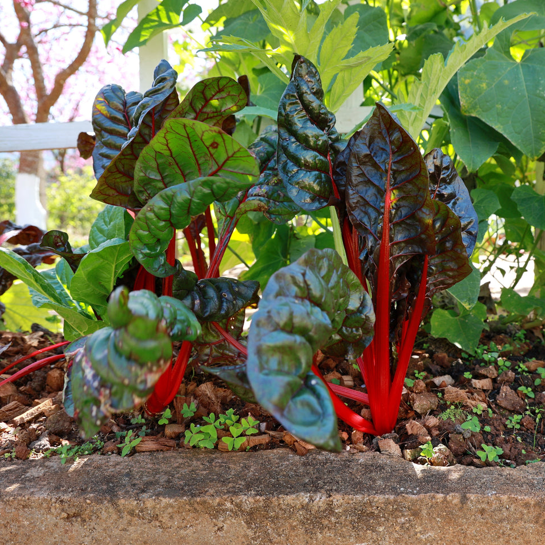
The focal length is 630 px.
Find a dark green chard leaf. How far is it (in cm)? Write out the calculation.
Pixel: (299, 335)
Endpoints: (291, 431), (322, 249)
Span in the image = sqrt((322 - 291)^2 + (431 - 249)^2) = 185 px
Actual span: about 14.5 cm
Depth = focal length * actual span / span in the image = 630 * 14.5 / 185 = 49.4 cm
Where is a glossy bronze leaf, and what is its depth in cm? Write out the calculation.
Pixel: (388, 196)
Endpoints: (377, 104), (396, 291)
Span in the image = sqrt((396 - 377)^2 + (291 - 104)^2) = 188 px
Actual span: about 19.5 cm
Depth = focal length * actual span / span in the image = 630 * 19.5 / 188 = 65.3 cm
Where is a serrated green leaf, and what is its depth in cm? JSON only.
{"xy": [527, 91], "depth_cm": 84.1}
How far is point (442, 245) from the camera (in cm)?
68.3
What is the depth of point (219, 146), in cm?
59.8
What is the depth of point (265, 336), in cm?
47.6
